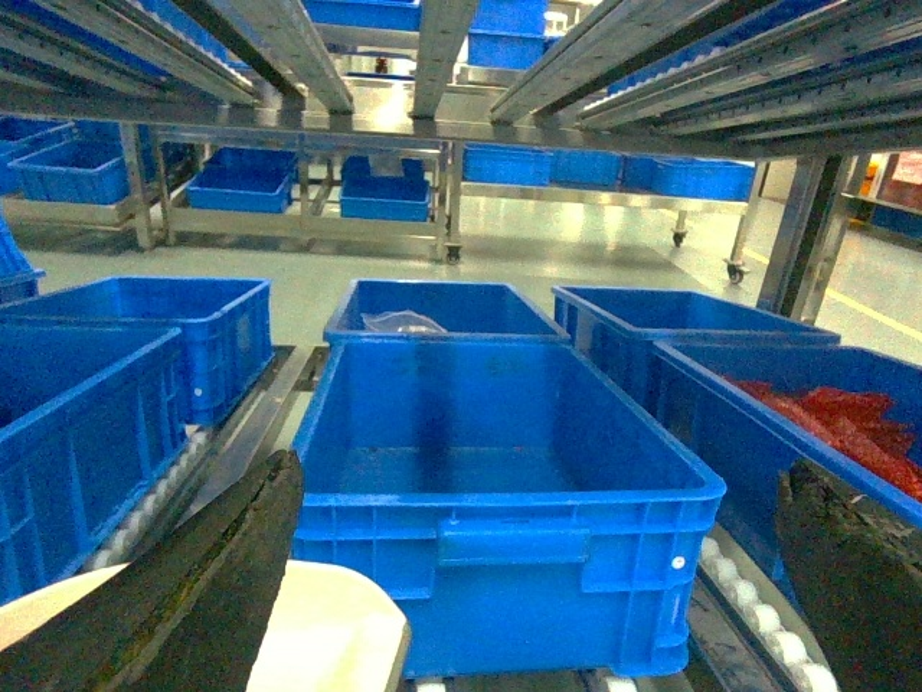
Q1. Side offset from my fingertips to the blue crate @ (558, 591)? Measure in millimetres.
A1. 53mm to the right

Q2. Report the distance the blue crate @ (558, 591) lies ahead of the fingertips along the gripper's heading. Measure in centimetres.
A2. 20.5cm

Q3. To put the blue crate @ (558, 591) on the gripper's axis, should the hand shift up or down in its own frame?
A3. down

